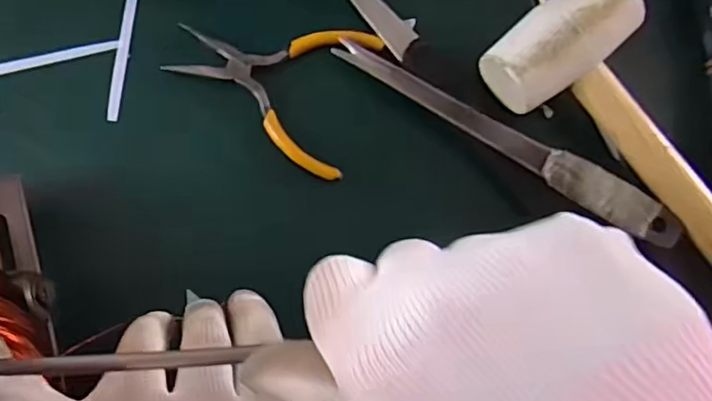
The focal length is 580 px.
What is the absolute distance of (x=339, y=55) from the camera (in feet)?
1.107

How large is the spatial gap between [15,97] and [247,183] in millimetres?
145

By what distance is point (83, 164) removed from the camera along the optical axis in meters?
0.334

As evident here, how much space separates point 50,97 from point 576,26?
0.952ft

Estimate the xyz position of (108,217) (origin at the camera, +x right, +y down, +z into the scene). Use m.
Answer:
(-0.148, 0.010, 0.338)

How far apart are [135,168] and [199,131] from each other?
0.044 m

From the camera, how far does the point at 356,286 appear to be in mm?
169

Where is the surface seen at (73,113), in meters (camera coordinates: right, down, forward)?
(-0.164, -0.050, 0.331)

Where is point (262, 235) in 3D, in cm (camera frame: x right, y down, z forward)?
(-5.6, 2.1, 34.3)

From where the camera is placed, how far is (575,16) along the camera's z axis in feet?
1.027

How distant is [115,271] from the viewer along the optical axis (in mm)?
339

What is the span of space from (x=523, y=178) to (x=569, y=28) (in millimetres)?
79

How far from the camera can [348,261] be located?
0.180 metres

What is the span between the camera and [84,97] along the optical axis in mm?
330

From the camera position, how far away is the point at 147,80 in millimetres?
329

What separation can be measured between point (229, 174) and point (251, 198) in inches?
0.76

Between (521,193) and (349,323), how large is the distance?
0.203 metres

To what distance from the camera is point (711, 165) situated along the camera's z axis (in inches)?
13.80
